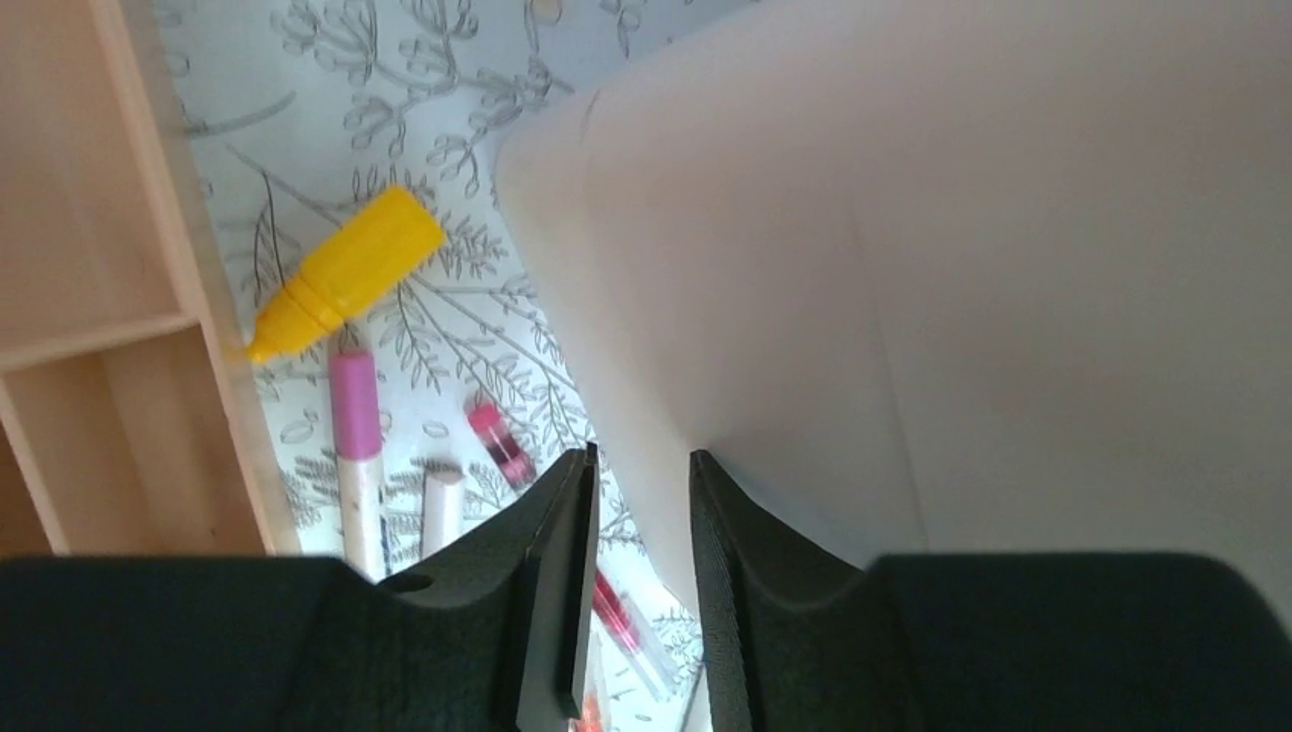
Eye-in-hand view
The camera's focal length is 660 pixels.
Input: What would a ruler say the yellow bottle is, lengthwise? Use centimetres.
Output: 6.0 centimetres.
Input: More than 5 centimetres wide: is that true of the yellow bottle? Answer yes or no.
Output: no
Input: Compute the depth of the yellow bottle in camera coordinates. Use centimetres.
Output: The camera is 17.6 centimetres from the yellow bottle.
